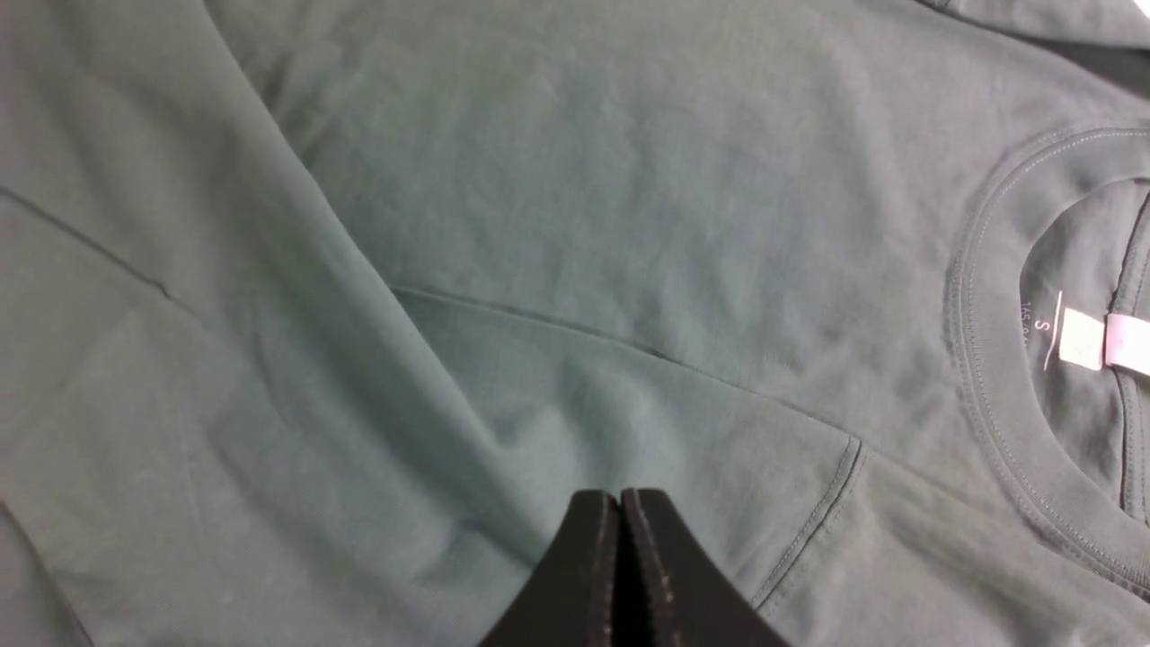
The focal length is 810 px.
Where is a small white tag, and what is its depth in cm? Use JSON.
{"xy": [1083, 331], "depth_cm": 30.8}
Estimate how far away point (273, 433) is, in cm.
26.2
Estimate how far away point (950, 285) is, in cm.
30.8
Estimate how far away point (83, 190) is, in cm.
26.9
